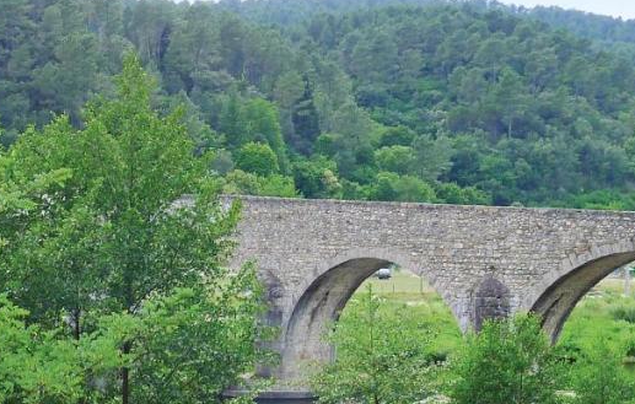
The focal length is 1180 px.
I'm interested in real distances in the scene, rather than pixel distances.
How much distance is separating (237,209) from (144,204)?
1.01 metres

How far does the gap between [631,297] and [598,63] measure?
37126mm

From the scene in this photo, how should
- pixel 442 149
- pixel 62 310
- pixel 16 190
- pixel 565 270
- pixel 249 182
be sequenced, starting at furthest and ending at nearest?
pixel 442 149 → pixel 249 182 → pixel 565 270 → pixel 62 310 → pixel 16 190

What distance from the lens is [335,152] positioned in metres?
69.3

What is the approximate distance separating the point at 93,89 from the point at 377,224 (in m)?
36.4

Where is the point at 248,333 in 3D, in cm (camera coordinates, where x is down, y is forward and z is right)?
(140, 1254, -73)

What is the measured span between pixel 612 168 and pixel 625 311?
950 inches

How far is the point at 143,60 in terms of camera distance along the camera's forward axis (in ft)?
252

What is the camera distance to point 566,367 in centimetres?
1921

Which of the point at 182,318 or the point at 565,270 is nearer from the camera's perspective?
the point at 182,318

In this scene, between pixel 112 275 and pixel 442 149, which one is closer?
pixel 112 275

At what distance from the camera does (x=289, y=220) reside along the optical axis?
98.7 ft

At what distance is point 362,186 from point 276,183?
8570 mm

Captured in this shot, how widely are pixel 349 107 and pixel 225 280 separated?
5798 centimetres

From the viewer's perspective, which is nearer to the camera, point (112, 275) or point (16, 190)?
point (16, 190)

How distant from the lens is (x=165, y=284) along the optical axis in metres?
12.5

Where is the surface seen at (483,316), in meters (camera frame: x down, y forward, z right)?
(2.47, 25.71, 3.55)

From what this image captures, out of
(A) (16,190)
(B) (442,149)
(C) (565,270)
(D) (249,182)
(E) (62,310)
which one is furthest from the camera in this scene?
(B) (442,149)

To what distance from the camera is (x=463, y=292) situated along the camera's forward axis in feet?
86.1

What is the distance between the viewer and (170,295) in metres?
12.1

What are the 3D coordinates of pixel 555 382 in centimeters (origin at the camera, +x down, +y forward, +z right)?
(282, 1863, 370)

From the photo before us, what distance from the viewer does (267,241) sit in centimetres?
3063

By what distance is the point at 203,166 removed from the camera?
1333 cm
